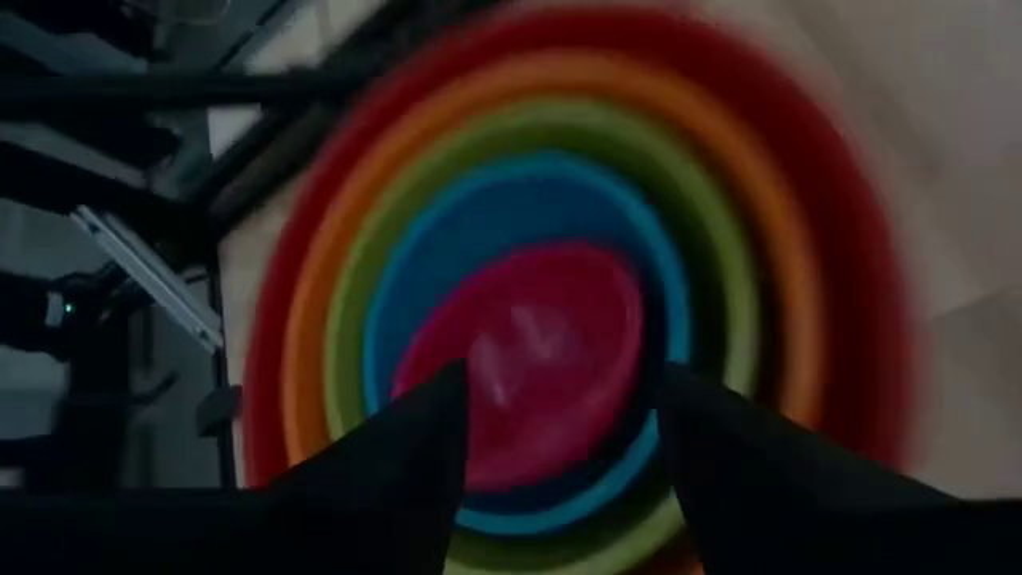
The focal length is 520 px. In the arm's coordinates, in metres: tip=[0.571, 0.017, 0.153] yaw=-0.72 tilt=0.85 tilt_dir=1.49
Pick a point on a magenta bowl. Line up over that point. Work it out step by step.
Magenta bowl: pixel (535, 376)
Where the gripper would land: (672, 399)
Offset right in the picture ~ -0.052 m
Offset up in the picture ~ 0.011 m
Picture right, in the arm's axes = (cos(yaw), sin(yaw)) = (cos(-0.72), sin(-0.72)) = (0.752, -0.659)
Picture up, in the arm's axes = (-sin(yaw), cos(yaw)) = (0.659, 0.752)
Move = offset right * picture right + offset up * picture up = -0.052 * (0.752, -0.659) + 0.011 * (0.659, 0.752) = (-0.032, 0.043) m
Target = tip + move = (0.571, 0.017) + (-0.032, 0.043) = (0.539, 0.060) m
Length of the move = sqrt((-0.032)**2 + 0.043**2) = 0.054 m
Already lined up (within 0.02 m)? 0.054 >= 0.02, so no
